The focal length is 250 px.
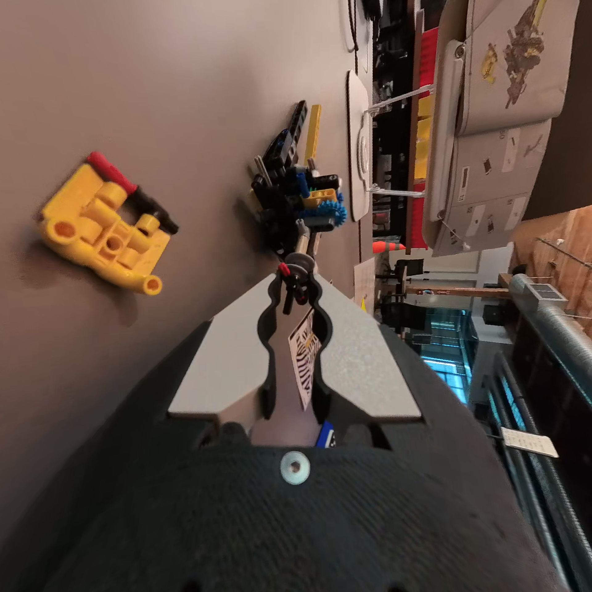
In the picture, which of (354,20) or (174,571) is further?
(354,20)

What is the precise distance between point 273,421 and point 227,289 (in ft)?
0.455

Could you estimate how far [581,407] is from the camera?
3685 mm

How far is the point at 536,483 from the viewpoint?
430.7 centimetres

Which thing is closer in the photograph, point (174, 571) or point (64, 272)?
point (174, 571)

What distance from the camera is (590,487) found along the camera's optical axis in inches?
135.44

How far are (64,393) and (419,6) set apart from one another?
229.5 centimetres

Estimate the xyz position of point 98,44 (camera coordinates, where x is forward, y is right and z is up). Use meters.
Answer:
(0.091, -0.072, 0.092)

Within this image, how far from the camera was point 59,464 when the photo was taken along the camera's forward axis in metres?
0.088

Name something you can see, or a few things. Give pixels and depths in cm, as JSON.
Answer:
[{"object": "striped sticker sheet", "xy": [304, 352], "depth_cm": 28.7}, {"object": "small yellow sub-assembly", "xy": [105, 224], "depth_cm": 9.1}, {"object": "partly built Lego model", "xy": [294, 195], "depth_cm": 17.3}, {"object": "grey table", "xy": [128, 80], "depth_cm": 10.1}, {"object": "open instruction booklet", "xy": [480, 128], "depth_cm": 32.4}, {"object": "white stand", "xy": [357, 144], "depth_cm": 43.3}]

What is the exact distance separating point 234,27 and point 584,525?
238.11 inches

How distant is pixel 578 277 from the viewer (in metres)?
4.332

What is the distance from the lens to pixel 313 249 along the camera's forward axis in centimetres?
17.1

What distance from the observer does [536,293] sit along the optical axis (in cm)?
405.6

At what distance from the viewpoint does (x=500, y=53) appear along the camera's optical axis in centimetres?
29.4

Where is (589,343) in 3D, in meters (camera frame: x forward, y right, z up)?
(3.045, 3.597, -0.588)

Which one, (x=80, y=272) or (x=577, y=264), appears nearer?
(x=80, y=272)

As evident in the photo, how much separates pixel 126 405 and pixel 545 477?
6289mm
